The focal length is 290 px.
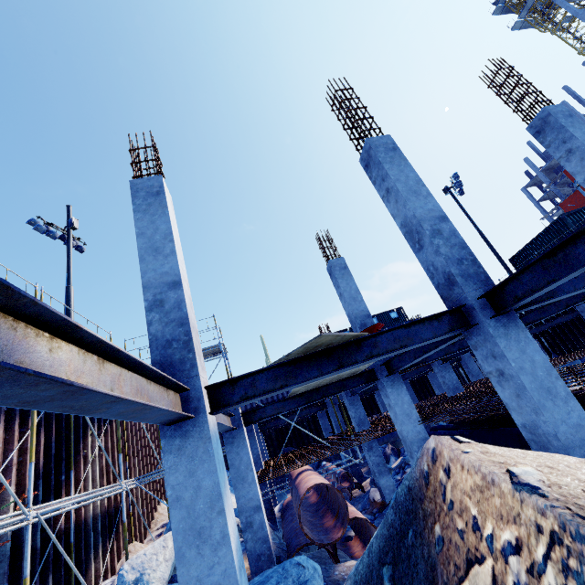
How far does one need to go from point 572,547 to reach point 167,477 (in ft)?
12.5

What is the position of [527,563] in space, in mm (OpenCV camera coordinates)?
(775, 892, 963)

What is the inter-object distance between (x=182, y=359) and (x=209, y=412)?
826mm

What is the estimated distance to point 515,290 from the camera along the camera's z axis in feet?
14.1

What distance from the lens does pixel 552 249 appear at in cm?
355

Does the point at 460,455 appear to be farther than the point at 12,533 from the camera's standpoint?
No

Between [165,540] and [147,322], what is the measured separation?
21.3ft

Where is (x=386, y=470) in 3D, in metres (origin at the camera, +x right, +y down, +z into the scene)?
(3.97, 7.53, 12.39)

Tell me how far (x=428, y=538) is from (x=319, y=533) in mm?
8289

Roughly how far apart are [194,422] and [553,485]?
144 inches

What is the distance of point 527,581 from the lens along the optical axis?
946mm

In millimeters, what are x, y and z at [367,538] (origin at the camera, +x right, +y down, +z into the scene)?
(2212, 7224, 8578)

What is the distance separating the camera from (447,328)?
488 cm

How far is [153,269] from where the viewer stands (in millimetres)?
4758

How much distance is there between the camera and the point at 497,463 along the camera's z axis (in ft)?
4.09

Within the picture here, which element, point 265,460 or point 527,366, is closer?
point 527,366

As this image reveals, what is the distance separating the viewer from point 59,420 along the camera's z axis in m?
9.86

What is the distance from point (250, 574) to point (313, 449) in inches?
238

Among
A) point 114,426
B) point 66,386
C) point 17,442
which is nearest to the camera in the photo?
point 66,386

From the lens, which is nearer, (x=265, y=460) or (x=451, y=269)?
(x=451, y=269)

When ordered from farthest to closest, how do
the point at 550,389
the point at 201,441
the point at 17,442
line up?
the point at 17,442, the point at 550,389, the point at 201,441

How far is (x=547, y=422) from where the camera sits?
4.04 m

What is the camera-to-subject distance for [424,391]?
28344 millimetres
